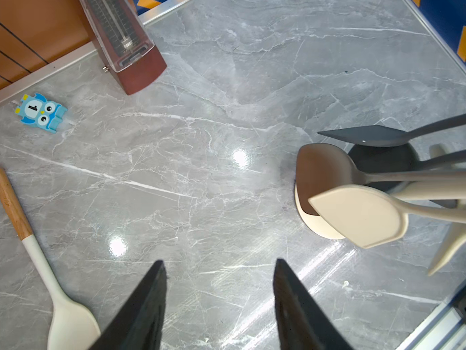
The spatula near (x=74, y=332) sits forty-one centimetres from the gripper's fingertips.
